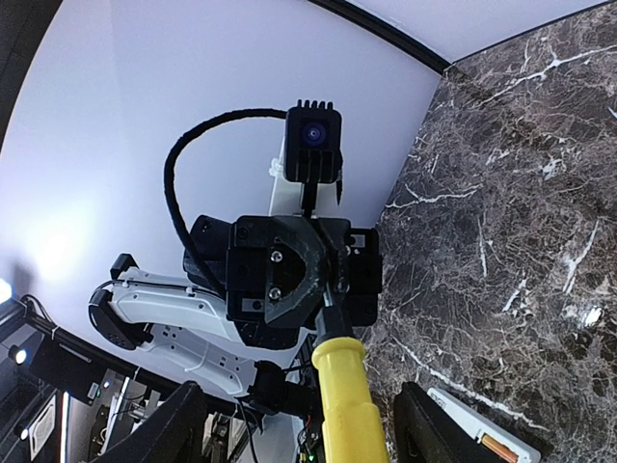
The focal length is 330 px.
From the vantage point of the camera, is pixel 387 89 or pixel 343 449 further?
pixel 387 89

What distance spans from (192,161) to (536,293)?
646 mm

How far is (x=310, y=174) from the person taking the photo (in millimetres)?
211

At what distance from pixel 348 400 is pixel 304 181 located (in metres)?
0.150

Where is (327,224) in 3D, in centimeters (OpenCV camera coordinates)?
(1.5, -0.4, 18.3)

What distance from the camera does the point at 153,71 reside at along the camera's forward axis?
0.617 metres

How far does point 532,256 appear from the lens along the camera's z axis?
271mm

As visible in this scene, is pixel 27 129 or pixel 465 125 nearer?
pixel 465 125

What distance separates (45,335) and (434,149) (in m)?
1.044

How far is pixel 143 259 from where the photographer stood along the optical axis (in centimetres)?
69.4

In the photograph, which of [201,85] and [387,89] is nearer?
[201,85]

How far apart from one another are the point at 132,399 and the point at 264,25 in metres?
1.093

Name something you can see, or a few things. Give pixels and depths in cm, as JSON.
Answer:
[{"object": "yellow handle", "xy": [345, 405], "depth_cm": 8.5}]

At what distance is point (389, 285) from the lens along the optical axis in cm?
52.4

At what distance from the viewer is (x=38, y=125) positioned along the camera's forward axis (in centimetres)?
59.7

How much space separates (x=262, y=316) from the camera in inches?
8.41

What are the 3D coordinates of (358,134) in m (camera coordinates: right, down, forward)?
(0.129, -0.214, 0.696)

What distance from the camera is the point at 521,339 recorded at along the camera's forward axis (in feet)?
0.806
